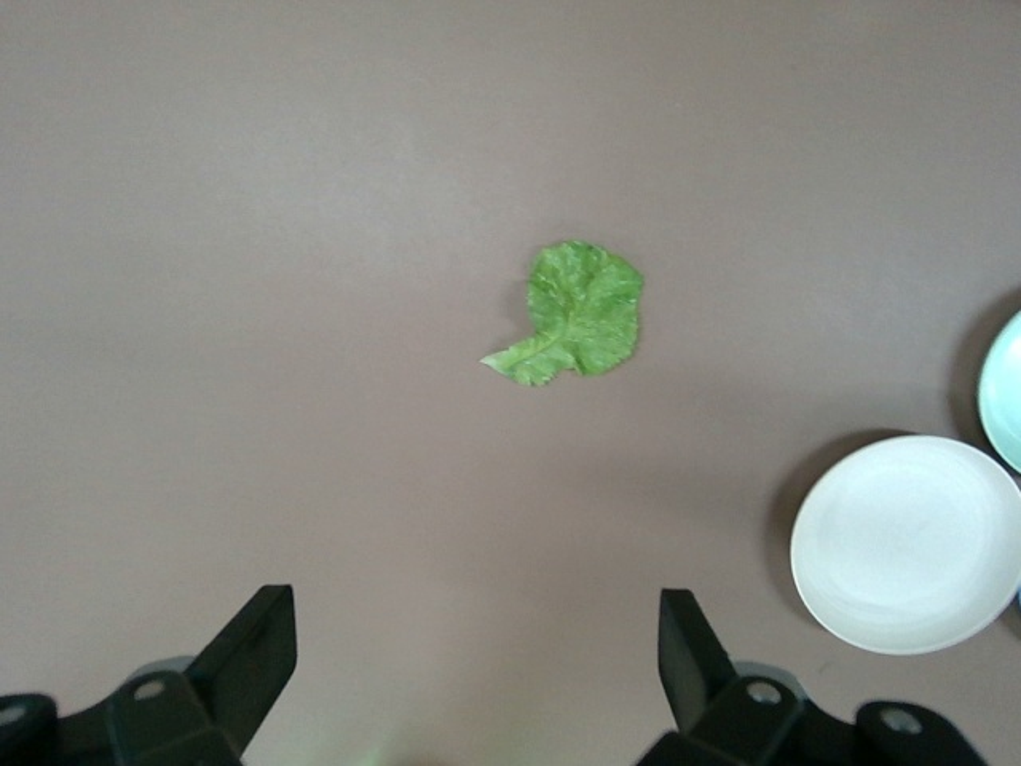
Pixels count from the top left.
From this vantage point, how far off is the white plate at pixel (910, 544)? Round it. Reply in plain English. The distance between the camera and the white plate at pixel (910, 544) comes out to 62 cm.
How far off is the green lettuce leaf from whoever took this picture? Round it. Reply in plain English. The camera sees the green lettuce leaf at a depth of 60 cm.
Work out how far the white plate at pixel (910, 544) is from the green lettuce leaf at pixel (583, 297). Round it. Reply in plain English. Measured point to point, the white plate at pixel (910, 544) and the green lettuce leaf at pixel (583, 297) are 41 cm apart.
